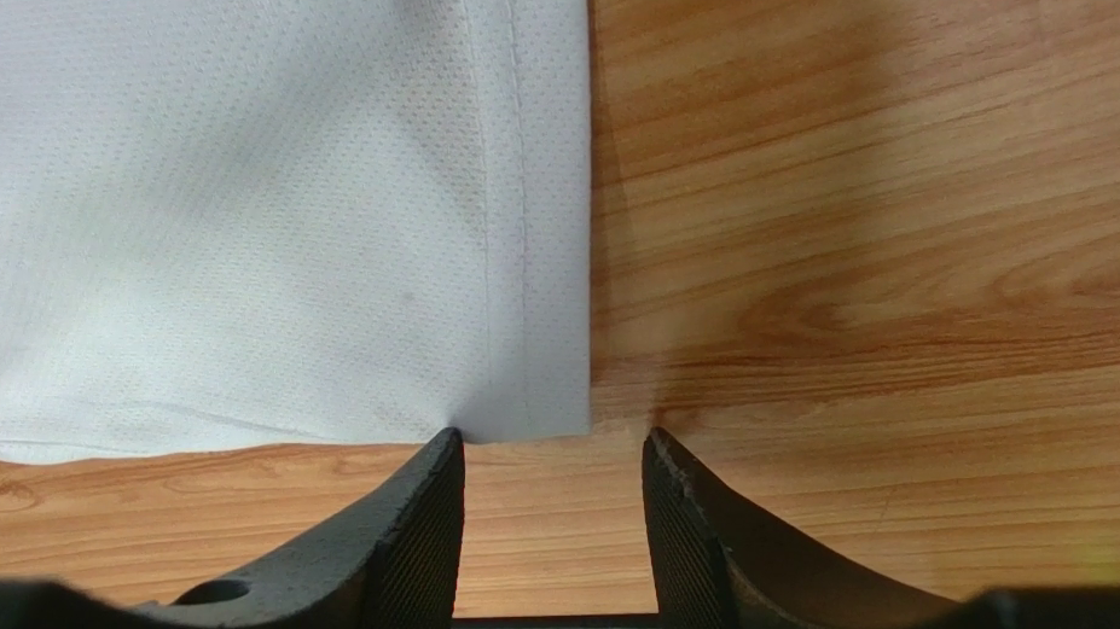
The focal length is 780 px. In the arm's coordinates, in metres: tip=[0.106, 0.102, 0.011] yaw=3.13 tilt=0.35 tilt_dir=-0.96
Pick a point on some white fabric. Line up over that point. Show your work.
White fabric: at (192, 139)
Going straight down, the gripper lands at: (561, 426)
Error right in the picture ≈ -0.064 m
Error up in the picture ≈ 0.054 m
Picture right, in the arm's axes = (cos(yaw), sin(yaw)) = (cos(3.13), sin(3.13)) = (-1.000, 0.012)
Picture up, in the arm's axes = (-sin(yaw), cos(yaw)) = (-0.012, -1.000)
Move = error right × picture right + error up × picture up = -0.064 × (-1.000, 0.012) + 0.054 × (-0.012, -1.000) = (0.063, -0.055) m
Goal = tip + move = (0.106, 0.102) + (0.063, -0.055) = (0.169, 0.047) m
Distance to move = √(0.063² + (-0.055)²) = 0.084 m
Lined up before the move (within 0.02 m)? 0.084 ≥ 0.02, so no
